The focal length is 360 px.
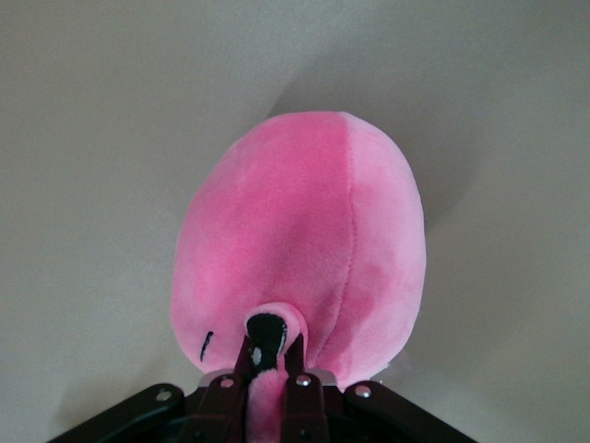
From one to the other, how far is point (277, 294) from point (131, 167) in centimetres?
18.9

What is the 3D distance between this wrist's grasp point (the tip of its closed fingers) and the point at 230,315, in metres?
0.027

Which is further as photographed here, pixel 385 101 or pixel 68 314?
pixel 68 314

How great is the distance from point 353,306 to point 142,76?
0.723 ft

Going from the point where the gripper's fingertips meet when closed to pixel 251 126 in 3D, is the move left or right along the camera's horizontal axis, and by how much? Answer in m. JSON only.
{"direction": "left", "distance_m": 0.024}

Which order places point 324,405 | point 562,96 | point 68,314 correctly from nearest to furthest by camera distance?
point 324,405 < point 562,96 < point 68,314

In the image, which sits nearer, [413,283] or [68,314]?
[413,283]

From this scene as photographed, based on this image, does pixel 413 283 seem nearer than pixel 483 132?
Yes

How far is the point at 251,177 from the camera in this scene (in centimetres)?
18.2

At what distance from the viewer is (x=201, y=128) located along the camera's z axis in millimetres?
270

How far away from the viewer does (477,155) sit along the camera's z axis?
266mm

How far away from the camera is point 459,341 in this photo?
1.095ft

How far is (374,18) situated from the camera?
0.770ft

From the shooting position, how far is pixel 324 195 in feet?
0.559

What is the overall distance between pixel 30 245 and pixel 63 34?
18.5 centimetres

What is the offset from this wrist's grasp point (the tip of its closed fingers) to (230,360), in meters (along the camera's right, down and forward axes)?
(-0.021, 0.005, 0.005)

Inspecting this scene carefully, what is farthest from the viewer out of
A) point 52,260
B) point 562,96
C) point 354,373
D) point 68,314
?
point 68,314

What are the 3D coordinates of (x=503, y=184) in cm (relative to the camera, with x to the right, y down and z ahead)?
(15.9, -3.0, 27.3)

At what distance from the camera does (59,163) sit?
28.8 cm

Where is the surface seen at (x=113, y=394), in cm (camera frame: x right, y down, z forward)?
(-20.2, 18.9, 38.9)

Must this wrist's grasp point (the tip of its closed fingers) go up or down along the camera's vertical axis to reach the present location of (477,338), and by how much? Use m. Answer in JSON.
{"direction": "down", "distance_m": 0.048}

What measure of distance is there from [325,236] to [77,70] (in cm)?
22.9

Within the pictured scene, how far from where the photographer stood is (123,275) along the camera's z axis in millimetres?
327

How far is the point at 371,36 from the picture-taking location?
0.783ft

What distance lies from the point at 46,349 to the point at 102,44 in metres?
0.309

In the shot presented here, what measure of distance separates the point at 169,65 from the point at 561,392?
0.462 meters

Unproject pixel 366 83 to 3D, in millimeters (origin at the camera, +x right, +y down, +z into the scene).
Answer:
(49, -98, 251)
